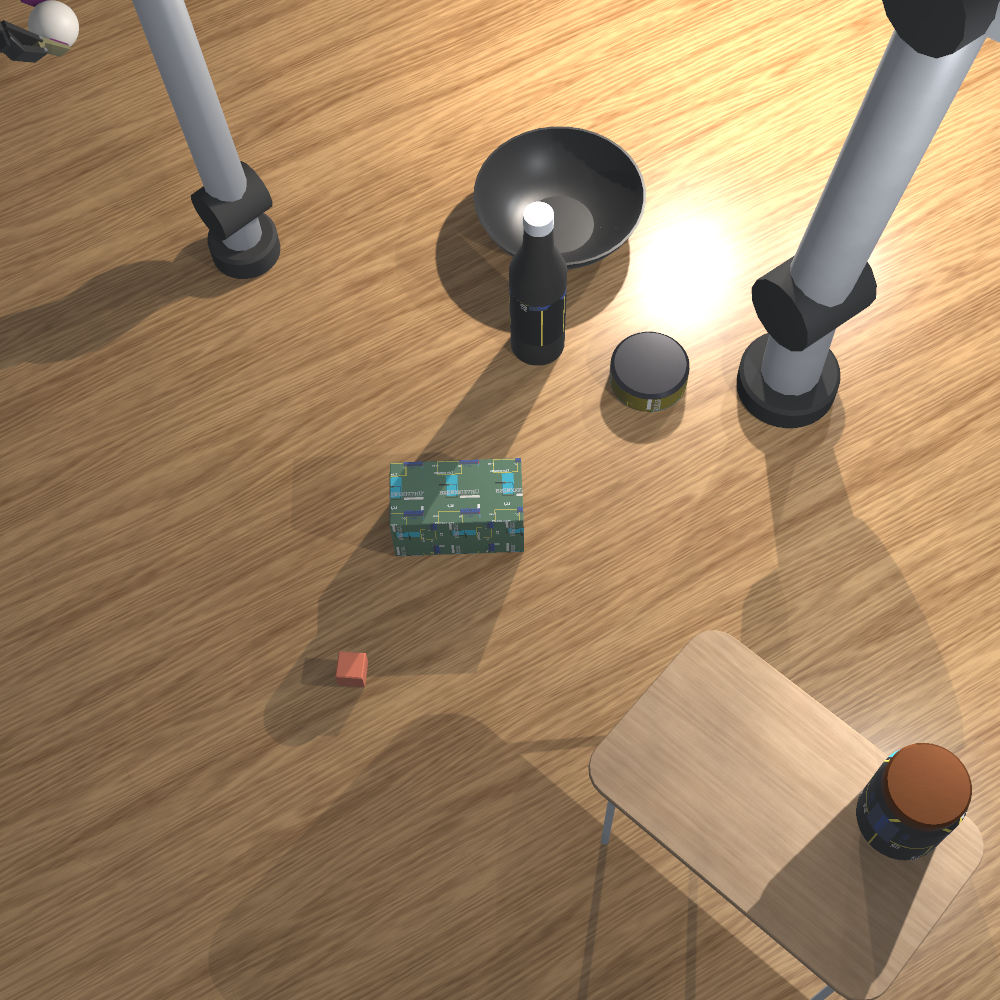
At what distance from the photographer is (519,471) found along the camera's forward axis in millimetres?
1488

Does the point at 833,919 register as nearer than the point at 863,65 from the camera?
Yes

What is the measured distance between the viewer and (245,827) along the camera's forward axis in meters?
1.41

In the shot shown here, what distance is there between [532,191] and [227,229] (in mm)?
362

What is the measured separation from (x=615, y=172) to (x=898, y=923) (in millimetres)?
914

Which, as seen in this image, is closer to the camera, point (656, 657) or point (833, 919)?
point (833, 919)

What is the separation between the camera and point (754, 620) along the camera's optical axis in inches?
58.75

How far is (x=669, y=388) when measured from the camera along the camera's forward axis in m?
1.57

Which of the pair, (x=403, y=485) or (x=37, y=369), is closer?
(x=403, y=485)

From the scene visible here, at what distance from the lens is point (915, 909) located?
3.779 ft

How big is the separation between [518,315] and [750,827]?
616mm

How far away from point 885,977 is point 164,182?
1.19 m

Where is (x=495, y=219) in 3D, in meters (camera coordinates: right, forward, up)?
(-0.005, 1.691, 0.320)

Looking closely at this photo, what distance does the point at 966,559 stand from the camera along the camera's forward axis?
1518mm

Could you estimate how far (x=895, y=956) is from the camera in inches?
44.74

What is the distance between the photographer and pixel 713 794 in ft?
3.92

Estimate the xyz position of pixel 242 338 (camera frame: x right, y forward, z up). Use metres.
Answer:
(-0.287, 1.653, 0.180)
